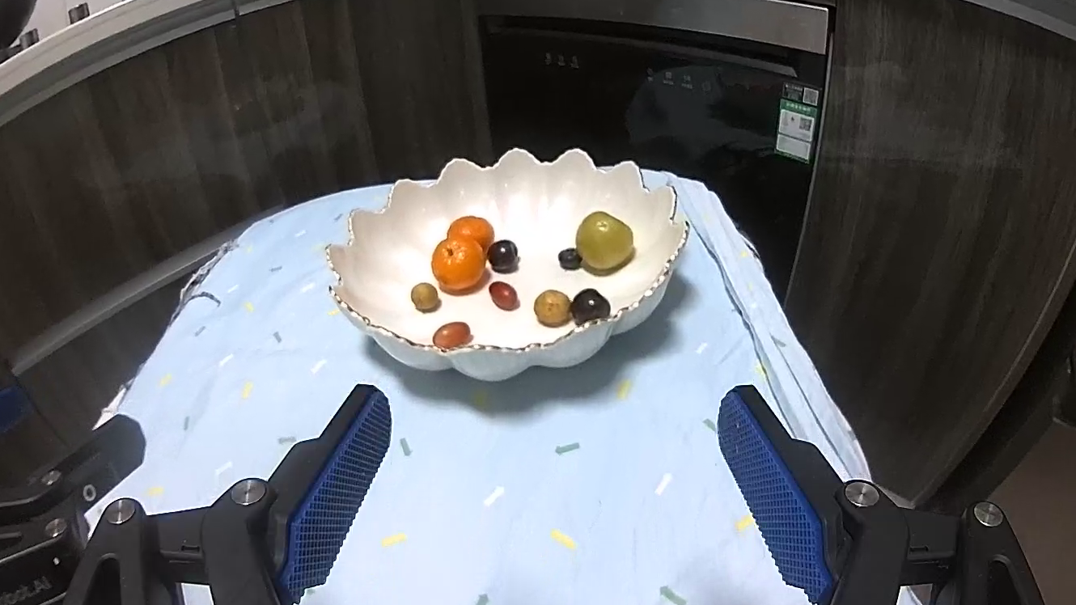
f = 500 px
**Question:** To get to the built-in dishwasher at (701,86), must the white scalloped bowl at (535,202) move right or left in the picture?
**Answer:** Right

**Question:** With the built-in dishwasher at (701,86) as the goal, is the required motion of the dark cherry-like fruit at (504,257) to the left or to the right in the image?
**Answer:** Right

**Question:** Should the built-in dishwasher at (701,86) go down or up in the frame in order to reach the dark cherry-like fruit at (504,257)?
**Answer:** Down

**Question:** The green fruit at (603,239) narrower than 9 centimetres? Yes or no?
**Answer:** Yes

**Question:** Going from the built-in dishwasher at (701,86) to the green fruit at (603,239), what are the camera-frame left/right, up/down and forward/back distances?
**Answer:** Left: 13.7 centimetres, down: 18.8 centimetres, back: 14.9 centimetres

